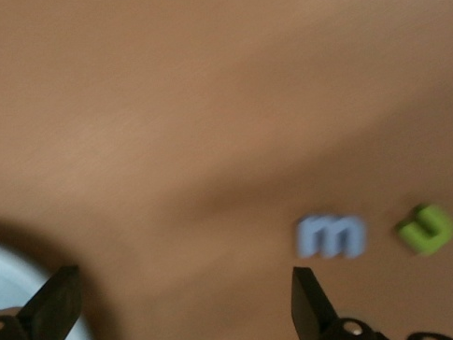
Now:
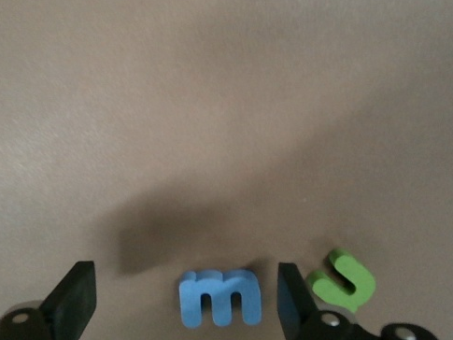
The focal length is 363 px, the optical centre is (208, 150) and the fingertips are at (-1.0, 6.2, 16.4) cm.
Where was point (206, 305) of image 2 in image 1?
[318, 240]
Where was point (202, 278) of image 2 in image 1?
[316, 220]
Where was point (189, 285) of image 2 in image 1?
[305, 225]
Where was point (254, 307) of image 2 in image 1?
[357, 243]
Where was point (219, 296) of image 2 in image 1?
[329, 234]
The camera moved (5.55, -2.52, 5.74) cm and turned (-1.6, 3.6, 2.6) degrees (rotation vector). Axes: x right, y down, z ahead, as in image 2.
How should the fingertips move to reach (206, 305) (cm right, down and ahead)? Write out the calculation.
Same point in image 1: (318, 240)
Lens distortion: small
With the camera's turn undone = (318, 240) rotated by (1.6, -3.6, -2.6) degrees = (297, 223)
Disparity in x = 297 - 206 = 91 px
Pixels from centre = 297 - 208 = 89 px
Depth = (focal length * move right - pixels from centre * move ahead) / disparity = (363 * 5.55 - 89 * 5.74) / 91 = (2014.65 - 510.86) / 91 = 1503.79 / 91 = 16.5 cm
Right of the camera = (x - centre x) * depth / focal length = (206 - 208) * 16.5 / 363 = -0.1 cm
Down from the camera = (y - centre y) * depth / focal length = (305 - 150) * 16.5 / 363 = 7.0 cm
From the fingertips = (right, down, depth) - fingertips = (-0.1, 7.0, 16.5) - (-1.0, 6.2, 16.4) = (0.9, 0.8, 0.1) cm
Between the fingers? yes
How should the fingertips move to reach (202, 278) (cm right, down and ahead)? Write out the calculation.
Same point in image 1: (316, 220)
Lens distortion: small
With the camera's turn undone = (316, 220) rotated by (1.6, -3.6, -2.6) degrees = (294, 204)
Disparity in x = 294 - 202 = 92 px
Pixels from centre = 294 - 208 = 86 px
Depth = (focal length * move right - pixels from centre * move ahead) / disparity = (363 * 5.55 - 86 * 5.74) / 92 = (2014.65 - 493.64) / 92 = 1521.01 / 92 = 16.5 cm
Right of the camera = (x - centre x) * depth / focal length = (202 - 208) * 16.5 / 363 = -0.3 cm
Down from the camera = (y - centre y) * depth / focal length = (278 - 150) * 16.5 / 363 = 5.8 cm
From the fingertips = (right, down, depth) - fingertips = (-0.3, 5.8, 16.5) - (-1.0, 6.2, 16.4) = (0.7, -0.4, 0.1) cm
Between the fingers? yes
